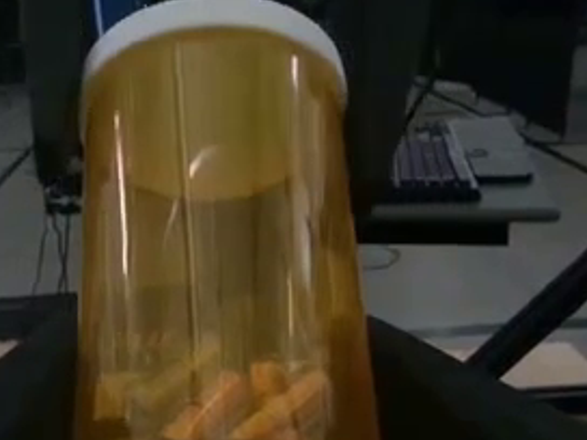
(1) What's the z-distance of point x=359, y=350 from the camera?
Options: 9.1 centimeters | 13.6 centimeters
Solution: 9.1 centimeters
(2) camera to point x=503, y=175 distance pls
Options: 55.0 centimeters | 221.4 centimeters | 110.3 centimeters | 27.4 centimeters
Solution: 110.3 centimeters
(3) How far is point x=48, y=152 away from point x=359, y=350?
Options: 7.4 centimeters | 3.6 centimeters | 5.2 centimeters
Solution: 5.2 centimeters
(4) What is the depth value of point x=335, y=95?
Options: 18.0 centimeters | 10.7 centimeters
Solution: 10.7 centimeters
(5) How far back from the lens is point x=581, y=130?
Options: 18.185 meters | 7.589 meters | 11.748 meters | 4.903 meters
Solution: 4.903 meters
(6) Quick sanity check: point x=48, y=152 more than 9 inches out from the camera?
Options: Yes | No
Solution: No
